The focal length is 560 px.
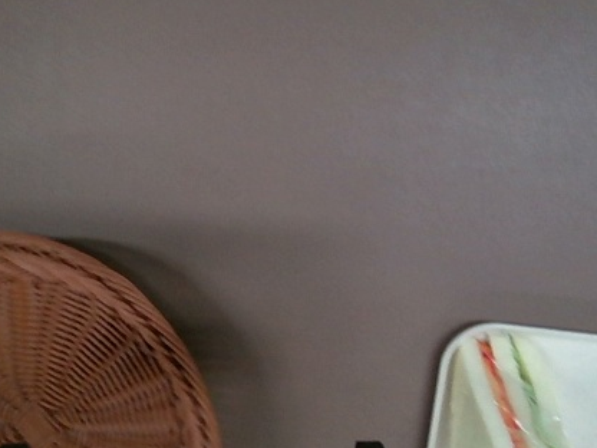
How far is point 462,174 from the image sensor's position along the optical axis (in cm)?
36.3

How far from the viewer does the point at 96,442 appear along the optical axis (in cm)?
38.8

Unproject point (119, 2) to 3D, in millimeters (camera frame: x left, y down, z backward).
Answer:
(118, -146, -370)

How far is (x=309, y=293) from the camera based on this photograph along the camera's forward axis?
37.9 cm

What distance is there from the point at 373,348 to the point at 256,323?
8.2 cm

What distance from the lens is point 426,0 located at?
355mm

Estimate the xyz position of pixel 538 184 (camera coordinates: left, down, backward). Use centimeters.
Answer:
(-15.0, -2.4, -36.0)

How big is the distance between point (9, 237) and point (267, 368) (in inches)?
7.52

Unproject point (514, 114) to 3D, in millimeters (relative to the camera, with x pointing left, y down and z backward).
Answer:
(-132, -67, -358)

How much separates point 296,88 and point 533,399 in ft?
0.841

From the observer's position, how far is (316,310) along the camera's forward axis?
0.380 m

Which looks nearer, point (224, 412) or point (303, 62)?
point (303, 62)

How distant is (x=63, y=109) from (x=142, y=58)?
6.6 centimetres

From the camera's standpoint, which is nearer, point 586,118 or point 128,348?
point 586,118

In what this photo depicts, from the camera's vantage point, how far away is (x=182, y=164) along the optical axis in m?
0.376

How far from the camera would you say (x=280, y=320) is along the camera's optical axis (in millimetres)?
383

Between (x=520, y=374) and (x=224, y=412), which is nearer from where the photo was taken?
(x=520, y=374)

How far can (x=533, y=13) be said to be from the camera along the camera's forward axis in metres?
0.351

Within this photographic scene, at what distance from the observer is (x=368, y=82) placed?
14.27 inches

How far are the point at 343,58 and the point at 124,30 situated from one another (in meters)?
0.146

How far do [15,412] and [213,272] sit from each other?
0.616ft
